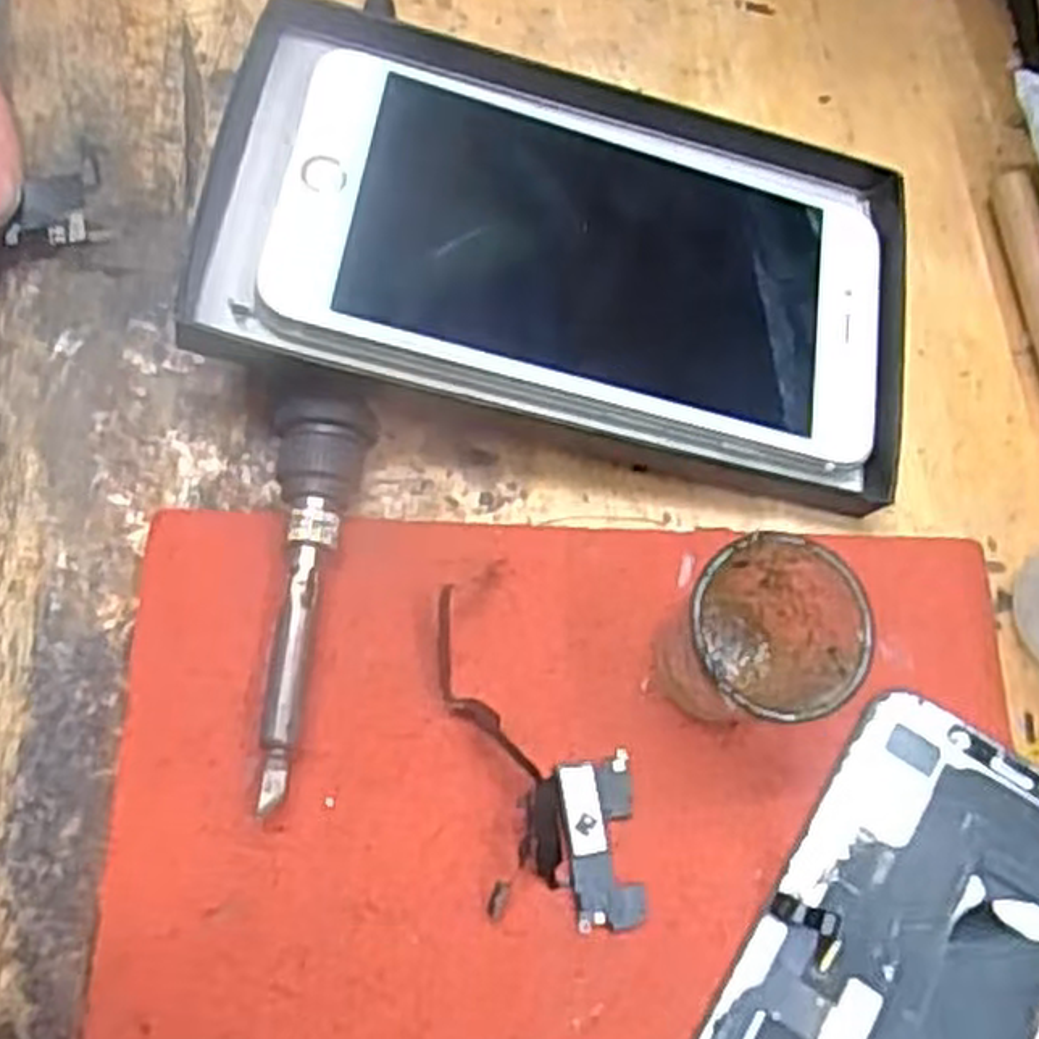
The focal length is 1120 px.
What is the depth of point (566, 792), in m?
0.238
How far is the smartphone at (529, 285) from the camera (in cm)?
27.7
